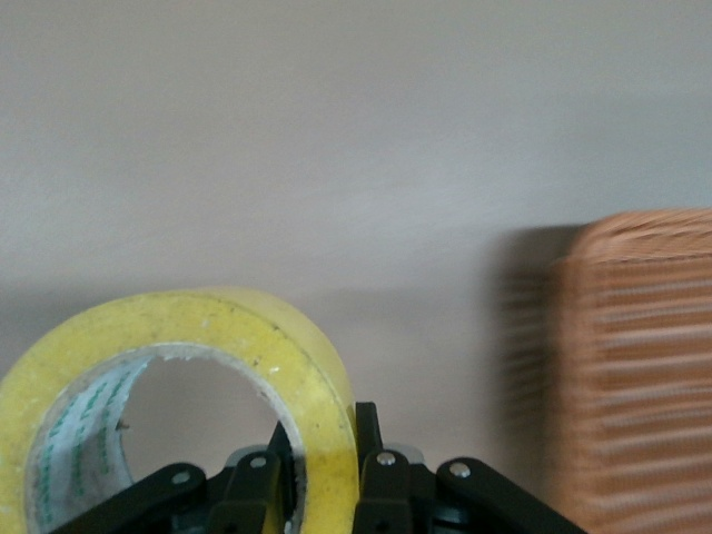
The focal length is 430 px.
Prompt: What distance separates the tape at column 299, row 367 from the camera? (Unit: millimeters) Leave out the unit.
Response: 119

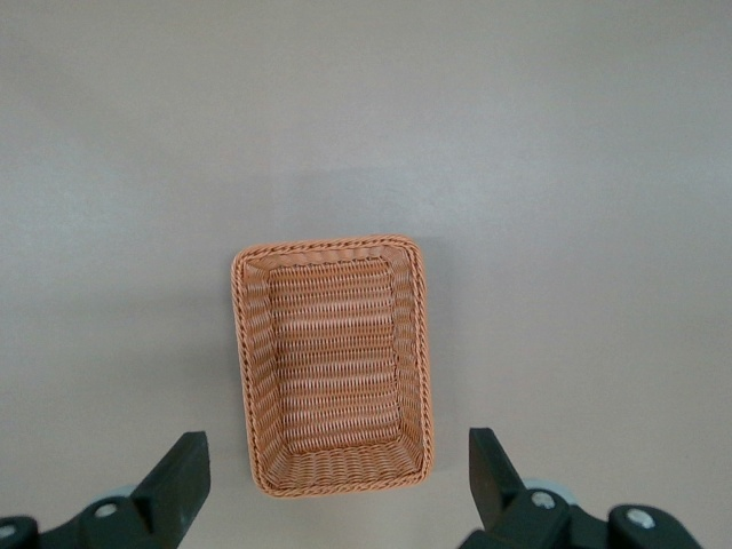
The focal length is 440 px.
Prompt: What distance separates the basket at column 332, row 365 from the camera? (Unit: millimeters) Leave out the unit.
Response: 637

